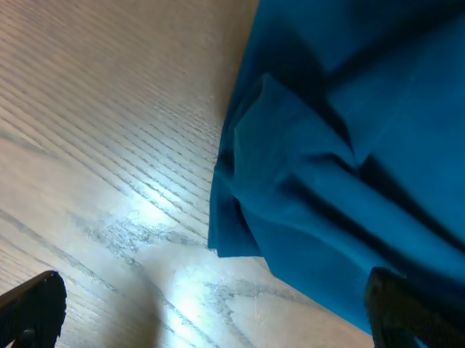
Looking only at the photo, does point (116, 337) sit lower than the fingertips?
Yes.
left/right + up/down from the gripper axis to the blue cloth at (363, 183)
Go 103 millimetres to the right and 24 millimetres down.
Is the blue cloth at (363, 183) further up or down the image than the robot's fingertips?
In the image, the blue cloth at (363, 183) appears further up.
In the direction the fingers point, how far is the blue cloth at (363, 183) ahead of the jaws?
That'd be 112 millimetres.
